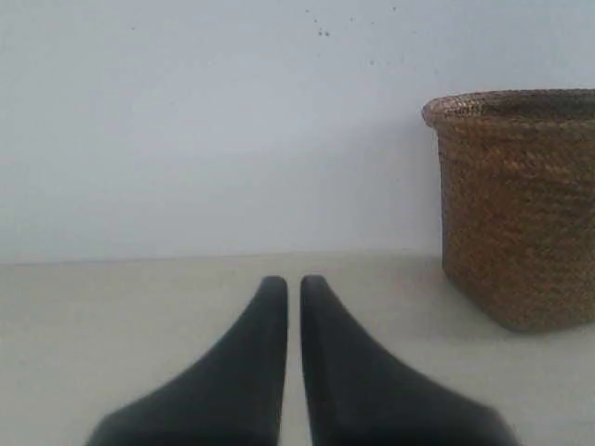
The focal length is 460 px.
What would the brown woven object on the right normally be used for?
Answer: Holding or storing things
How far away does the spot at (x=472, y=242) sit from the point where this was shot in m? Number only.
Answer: 0.524
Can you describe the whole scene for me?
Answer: A pale, mostly empty surface stretches back to a plain whitish wall with a few small dark specks near the top. On the right, a brown woven basket is partly cut off by the edge of the photo. Two dark gripper fingers come up from the bottom centre, with nothing visible between them.
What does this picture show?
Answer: A brown woven basket sits on a pale surface against a plain light wall, with two dark gripper fingers reaching in from the bottom.
